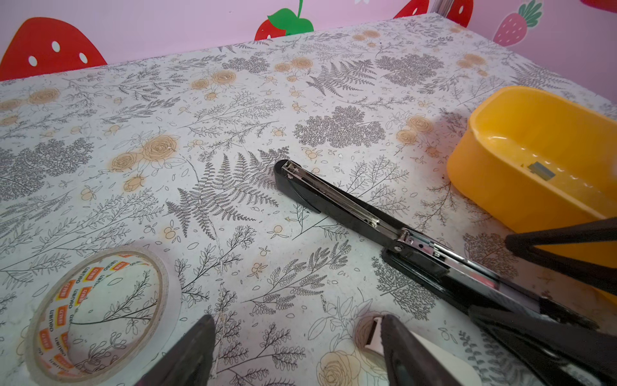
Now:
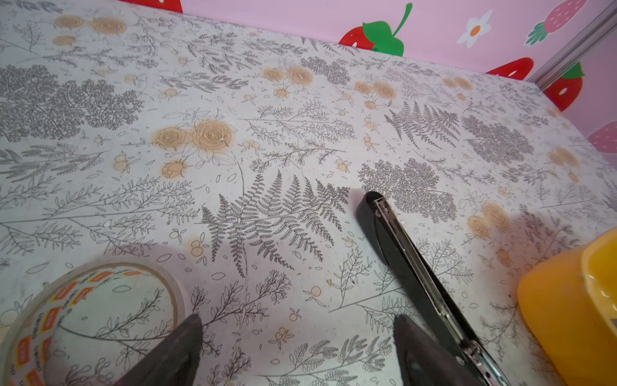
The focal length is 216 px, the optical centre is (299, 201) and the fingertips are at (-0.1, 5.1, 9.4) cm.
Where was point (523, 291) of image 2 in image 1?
[450, 170]
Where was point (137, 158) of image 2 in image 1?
[100, 186]
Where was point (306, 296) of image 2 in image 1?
[270, 235]
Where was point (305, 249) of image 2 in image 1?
[261, 203]
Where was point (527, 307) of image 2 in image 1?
[455, 180]
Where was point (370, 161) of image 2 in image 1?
[302, 121]
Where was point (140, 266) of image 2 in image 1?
[122, 252]
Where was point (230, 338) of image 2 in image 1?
[214, 285]
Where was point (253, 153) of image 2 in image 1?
[198, 149]
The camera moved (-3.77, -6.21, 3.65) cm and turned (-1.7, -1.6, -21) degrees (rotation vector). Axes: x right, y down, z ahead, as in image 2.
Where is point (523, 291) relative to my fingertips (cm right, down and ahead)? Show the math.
In image 1: (450, 170)
Lens distortion: small, but non-square pixels can throw off triangulation
Depth ~ 22.2 cm
Right of the camera ~ 23.1 cm
Down from the camera ~ 8.6 cm
From the fingertips = (right, down, depth) - fingertips = (23.1, 8.6, 22.2) - (-0.1, 5.1, 9.4) = (23.2, 3.5, 12.8) cm
Would the fingertips close on that exact spot? no
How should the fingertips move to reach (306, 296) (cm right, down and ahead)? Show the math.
In image 1: (270, 235)
Lens distortion: small
With the camera's turn undone = (270, 235) rotated by (1.7, 1.6, 21) degrees = (267, 217)
Parallax in y = 217 - 296 = -79 px
Pixels from centre = 217 - 201 = 16 px
Depth = (focal length * move down - pixels from centre * move ahead) / parallax = (216 * (-6.21) - 16 * 3.65) / (-79) = (-1341.36 - 58.4) / (-79) = -1399.76 / (-79) = 17.7 cm
Right of the camera ~ 0.5 cm
Down from the camera ~ 7.2 cm
From the fingertips = (right, down, depth) - fingertips = (0.5, 7.2, 17.7) - (-0.1, 5.1, 9.4) = (0.6, 2.1, 8.3) cm
Would the fingertips close on that exact spot? no
